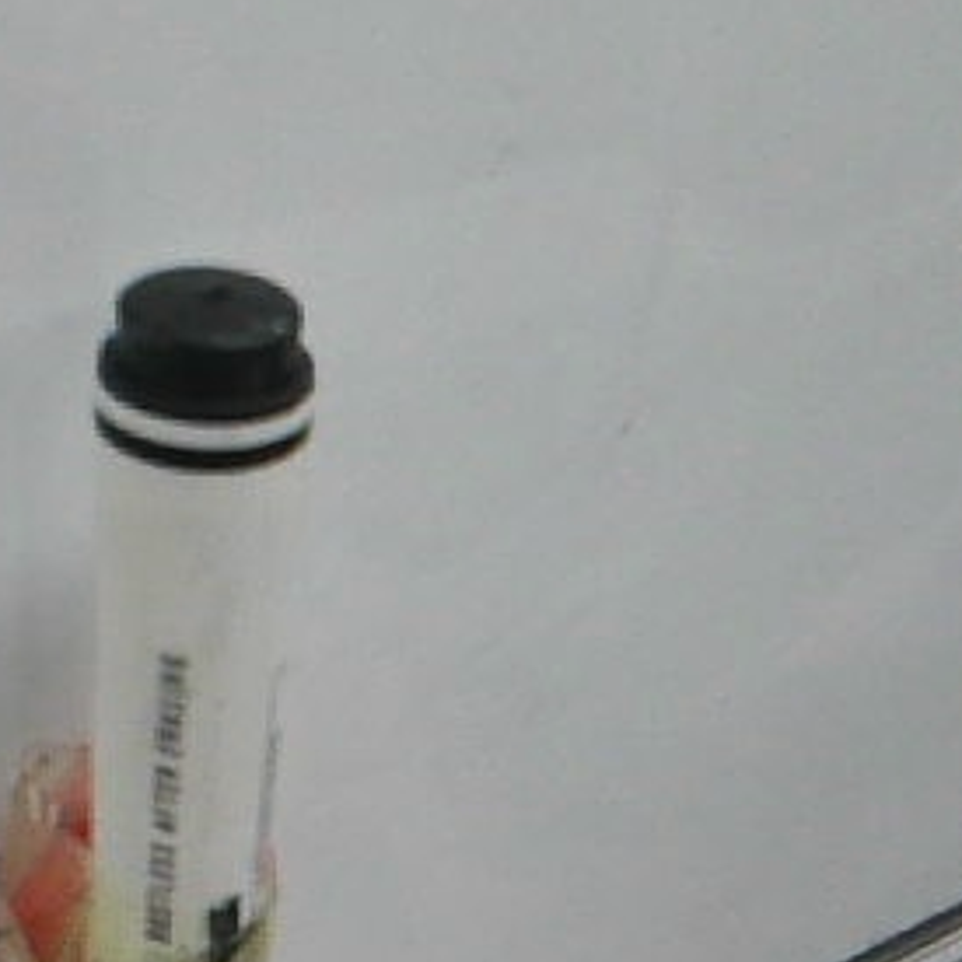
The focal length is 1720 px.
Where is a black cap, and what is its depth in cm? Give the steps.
Location: (204, 348)
Edges: (103, 344), (299, 344)
Size in pixels = 299 - 103 = 196 px
Actual size ≈ 1.3 cm
Distance from the camera = focal length · actual size / size in pixels = 1720 · 1.3 / 196 = 11.4 cm
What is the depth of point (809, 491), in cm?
19.7
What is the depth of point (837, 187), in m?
0.170
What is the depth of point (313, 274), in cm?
14.4
